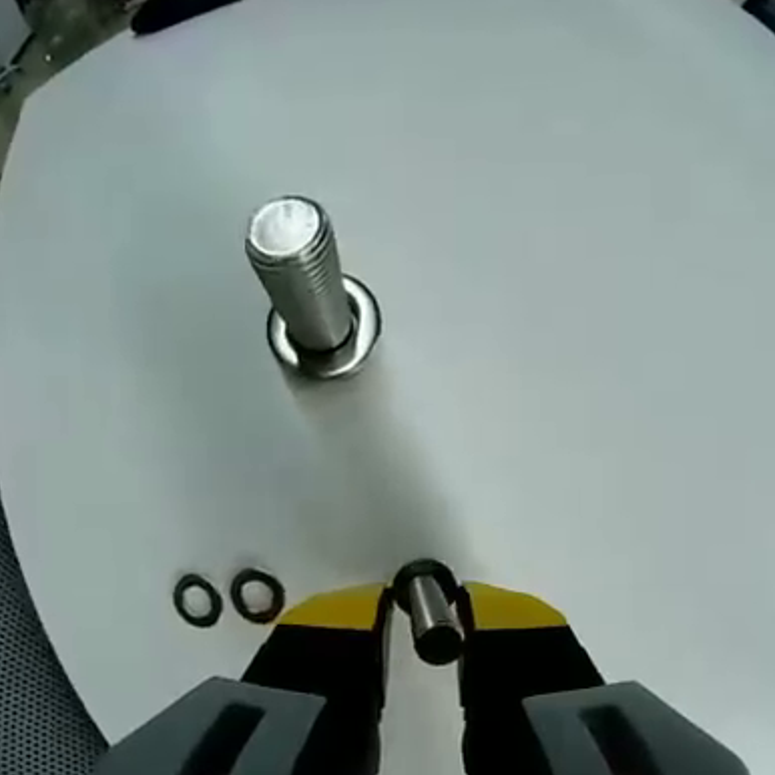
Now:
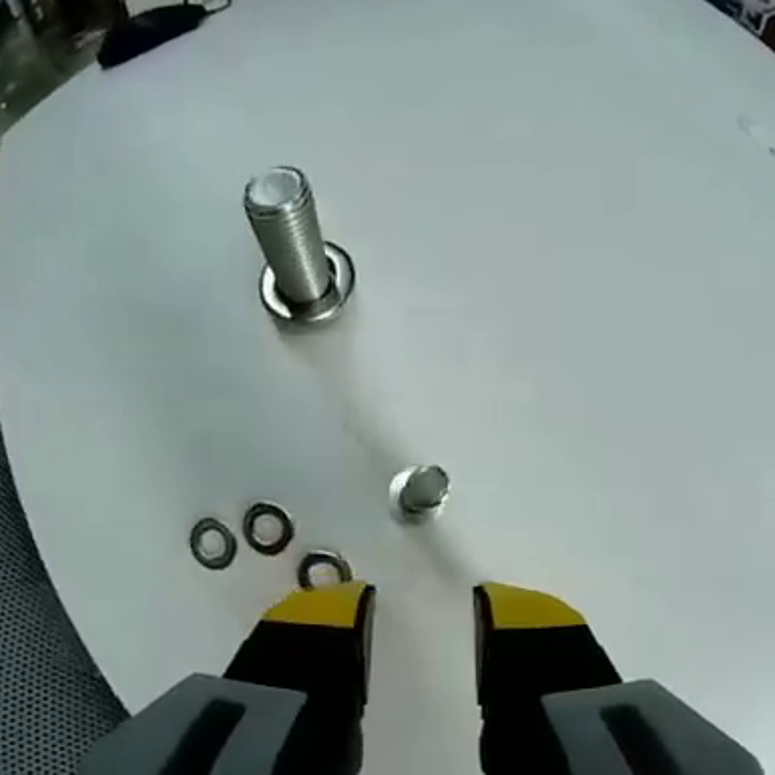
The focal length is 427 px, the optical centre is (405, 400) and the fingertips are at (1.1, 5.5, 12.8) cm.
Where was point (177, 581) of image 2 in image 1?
[161, 630]
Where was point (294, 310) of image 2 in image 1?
[306, 359]
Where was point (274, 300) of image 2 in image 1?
[284, 346]
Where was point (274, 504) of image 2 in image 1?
[266, 572]
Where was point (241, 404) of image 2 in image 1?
[241, 457]
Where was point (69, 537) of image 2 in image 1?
[53, 562]
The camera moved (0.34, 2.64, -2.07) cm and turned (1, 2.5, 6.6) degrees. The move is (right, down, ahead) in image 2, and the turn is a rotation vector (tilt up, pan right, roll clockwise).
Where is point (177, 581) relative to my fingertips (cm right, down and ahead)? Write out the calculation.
In image 1: (161, 630)
Lens distortion: too large to triangulate
Depth by eye: about 13.5 cm
Right of the camera: about -8.7 cm
Down from the camera: about 6.9 cm
Offset = (right, down, depth) - fingertips = (-8.7, 6.9, 13.5) - (1.1, 5.5, 12.8) = (-9.8, 1.4, 0.7) cm
Between the fingers? no
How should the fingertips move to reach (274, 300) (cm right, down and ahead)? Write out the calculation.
In image 1: (284, 346)
Lens distortion: too large to triangulate
Depth by eye: about 14.8 cm
Right of the camera: about -4.8 cm
Down from the camera: about -3.7 cm
Offset = (right, down, depth) - fingertips = (-4.8, -3.7, 14.8) - (1.1, 5.5, 12.8) = (-5.9, -9.2, 2.0) cm
Between the fingers? no
